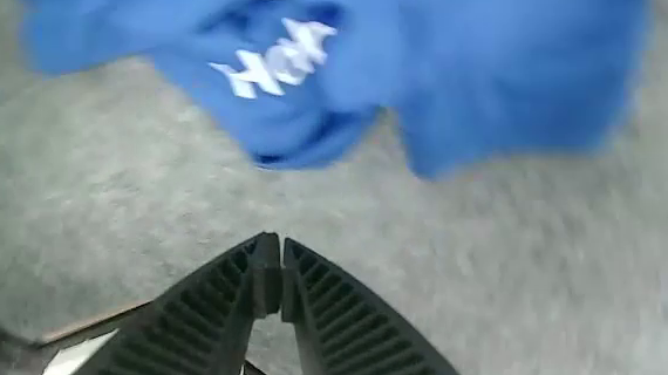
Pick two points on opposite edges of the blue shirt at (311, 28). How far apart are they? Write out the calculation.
True size ≈ 24.5 cm
Edge pixels: (26, 28), (645, 28)
Apparent size = 645 − 26 = 619 px
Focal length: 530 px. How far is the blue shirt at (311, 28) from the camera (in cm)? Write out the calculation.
Depth = focal length × true size ÷ apparent size = 530 × 24.5 ÷ 619 = 21.0 cm
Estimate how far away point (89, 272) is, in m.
0.243
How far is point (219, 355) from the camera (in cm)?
9.1
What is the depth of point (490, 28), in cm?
20.8
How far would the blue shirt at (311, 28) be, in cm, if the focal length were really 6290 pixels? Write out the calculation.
Depth = focal length × true size ÷ apparent size = 6290 × 24.5 ÷ 619 = 249.0 cm
